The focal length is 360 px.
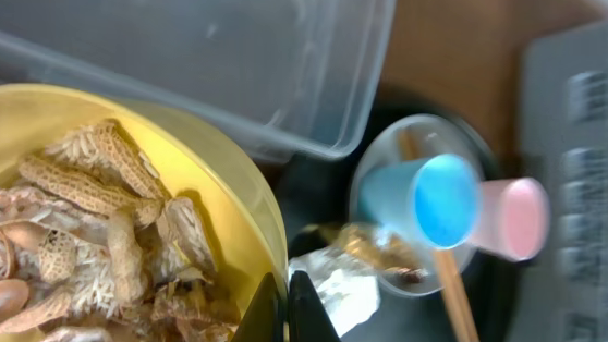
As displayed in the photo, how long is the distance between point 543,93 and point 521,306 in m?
0.283

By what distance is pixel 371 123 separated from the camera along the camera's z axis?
1.204ft

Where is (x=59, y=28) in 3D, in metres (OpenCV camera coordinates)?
(-0.172, -0.100, 0.238)

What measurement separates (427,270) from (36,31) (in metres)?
0.414

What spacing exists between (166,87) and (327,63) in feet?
0.489

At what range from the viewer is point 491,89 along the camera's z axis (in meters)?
0.477

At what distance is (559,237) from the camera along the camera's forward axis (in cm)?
44.1

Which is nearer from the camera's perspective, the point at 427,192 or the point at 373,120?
the point at 427,192

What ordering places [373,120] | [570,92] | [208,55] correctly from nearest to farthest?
[208,55]
[373,120]
[570,92]

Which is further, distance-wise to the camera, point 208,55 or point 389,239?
point 389,239

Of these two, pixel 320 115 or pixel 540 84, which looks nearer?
pixel 320 115

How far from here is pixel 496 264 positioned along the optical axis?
46.4cm

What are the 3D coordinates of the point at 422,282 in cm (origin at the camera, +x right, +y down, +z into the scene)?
(12.7, 12.1, 38.9)

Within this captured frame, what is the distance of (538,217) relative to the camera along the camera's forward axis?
364 mm

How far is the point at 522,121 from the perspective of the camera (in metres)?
0.501

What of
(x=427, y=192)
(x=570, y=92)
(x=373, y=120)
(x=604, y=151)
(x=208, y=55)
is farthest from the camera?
(x=570, y=92)

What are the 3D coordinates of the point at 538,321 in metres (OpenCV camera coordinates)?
(0.286, 0.184, 0.443)

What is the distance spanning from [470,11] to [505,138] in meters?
0.175

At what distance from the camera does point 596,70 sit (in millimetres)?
440

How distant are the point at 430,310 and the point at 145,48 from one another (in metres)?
0.395

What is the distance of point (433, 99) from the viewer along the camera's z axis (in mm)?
423

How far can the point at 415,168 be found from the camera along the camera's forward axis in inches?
11.35

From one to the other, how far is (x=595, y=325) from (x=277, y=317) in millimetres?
483
